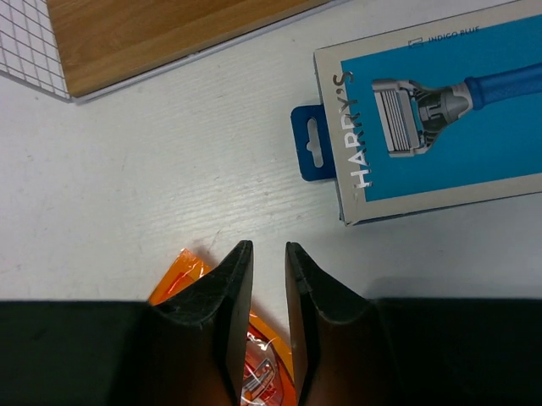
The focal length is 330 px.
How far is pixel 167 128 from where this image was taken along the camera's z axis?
263 millimetres

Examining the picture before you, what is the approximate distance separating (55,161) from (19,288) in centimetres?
11.5

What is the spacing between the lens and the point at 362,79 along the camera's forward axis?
0.205 meters

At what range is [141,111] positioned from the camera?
267mm

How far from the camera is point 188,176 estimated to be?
10.20 inches

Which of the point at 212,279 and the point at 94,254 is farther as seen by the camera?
the point at 94,254

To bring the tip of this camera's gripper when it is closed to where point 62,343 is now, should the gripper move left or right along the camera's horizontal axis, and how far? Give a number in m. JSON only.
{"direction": "left", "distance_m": 0.017}

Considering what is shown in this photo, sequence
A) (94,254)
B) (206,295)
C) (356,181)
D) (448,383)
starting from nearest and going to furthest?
(448,383) < (206,295) < (356,181) < (94,254)

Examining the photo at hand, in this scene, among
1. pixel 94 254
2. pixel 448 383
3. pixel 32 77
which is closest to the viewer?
pixel 448 383

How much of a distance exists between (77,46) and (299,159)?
202 mm

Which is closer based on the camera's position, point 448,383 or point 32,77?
point 448,383

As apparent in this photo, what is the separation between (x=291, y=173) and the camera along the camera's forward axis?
24.5 centimetres

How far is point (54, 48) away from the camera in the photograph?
268 mm

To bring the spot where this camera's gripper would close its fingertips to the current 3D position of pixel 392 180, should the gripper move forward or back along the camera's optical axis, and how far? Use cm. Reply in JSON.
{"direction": "forward", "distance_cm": 5.2}

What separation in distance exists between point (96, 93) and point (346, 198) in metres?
0.218

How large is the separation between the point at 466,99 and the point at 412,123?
33 mm

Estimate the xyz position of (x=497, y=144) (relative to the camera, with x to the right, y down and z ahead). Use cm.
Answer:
(13.3, -3.4, 19.2)

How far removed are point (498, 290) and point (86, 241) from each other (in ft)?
1.016

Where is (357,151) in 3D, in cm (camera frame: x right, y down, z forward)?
(5.4, -3.1, 20.5)

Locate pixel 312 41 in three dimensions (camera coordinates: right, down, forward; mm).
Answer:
(32, -118, 244)

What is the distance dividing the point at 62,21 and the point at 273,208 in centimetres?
22.7

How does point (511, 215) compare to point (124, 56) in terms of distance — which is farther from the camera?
point (124, 56)

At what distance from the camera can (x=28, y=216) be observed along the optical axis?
0.284 meters

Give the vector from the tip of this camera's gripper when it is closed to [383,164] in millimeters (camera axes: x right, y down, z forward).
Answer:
(72, -42, 54)

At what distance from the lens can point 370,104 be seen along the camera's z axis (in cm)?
20.4

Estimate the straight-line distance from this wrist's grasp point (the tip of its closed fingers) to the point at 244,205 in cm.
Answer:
10.4

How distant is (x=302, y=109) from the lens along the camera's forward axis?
0.723 feet
